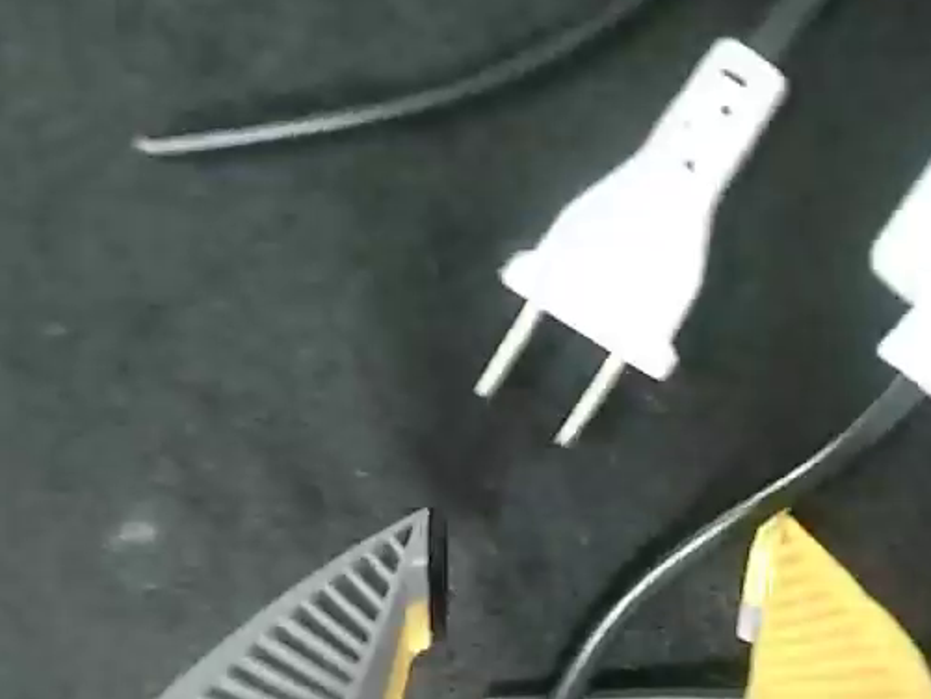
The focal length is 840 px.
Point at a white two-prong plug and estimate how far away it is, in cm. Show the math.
Pixel: (616, 268)
Edge pixels: (585, 192), (696, 297)
Size in pixels = √((696 − 585)² + (297 − 192)²) = 153 px
Physical size ≈ 1.9 cm
Depth = focal length × physical size ÷ size in pixels = 840 × 1.9 ÷ 153 = 10.4 cm
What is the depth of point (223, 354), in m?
0.126
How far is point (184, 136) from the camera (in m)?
0.114
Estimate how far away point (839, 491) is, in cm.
12.1
